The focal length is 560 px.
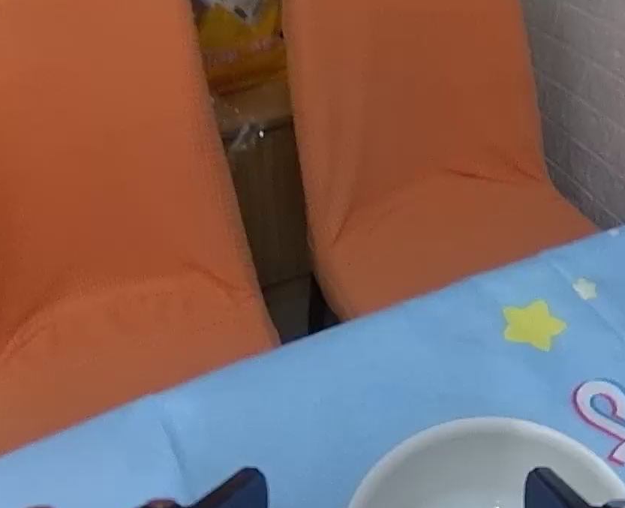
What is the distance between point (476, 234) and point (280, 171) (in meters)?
0.374

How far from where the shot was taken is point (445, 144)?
77.0cm

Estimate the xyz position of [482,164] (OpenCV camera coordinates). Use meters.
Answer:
(0.247, -0.137, 0.800)

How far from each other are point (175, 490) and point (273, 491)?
0.150ft

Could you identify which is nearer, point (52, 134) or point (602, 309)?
point (602, 309)

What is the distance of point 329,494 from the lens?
22.7 cm

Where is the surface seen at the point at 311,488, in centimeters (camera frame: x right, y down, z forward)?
(-0.3, 10.2, 22.9)

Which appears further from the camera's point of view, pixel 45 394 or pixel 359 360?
pixel 45 394

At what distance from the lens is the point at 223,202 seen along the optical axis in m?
0.625

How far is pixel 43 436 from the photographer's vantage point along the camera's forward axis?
527mm

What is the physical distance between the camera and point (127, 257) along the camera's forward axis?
63.8 cm

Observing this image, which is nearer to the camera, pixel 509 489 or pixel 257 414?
pixel 509 489

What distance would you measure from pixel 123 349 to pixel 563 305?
1.559ft

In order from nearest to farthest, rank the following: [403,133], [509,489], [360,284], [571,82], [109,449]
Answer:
1. [509,489]
2. [109,449]
3. [360,284]
4. [403,133]
5. [571,82]

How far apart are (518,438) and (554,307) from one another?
0.429 feet

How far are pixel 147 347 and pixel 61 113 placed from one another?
0.275 meters

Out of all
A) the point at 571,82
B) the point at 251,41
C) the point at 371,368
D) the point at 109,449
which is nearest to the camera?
the point at 109,449

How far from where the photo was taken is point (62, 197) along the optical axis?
1.924 ft

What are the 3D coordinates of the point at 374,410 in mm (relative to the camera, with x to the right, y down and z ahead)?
(29, 74, 258)

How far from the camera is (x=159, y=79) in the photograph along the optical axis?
1.841ft

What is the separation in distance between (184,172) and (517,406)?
1.491 feet

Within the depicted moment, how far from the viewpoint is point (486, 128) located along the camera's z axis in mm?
775

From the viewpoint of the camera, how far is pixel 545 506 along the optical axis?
4.33 inches
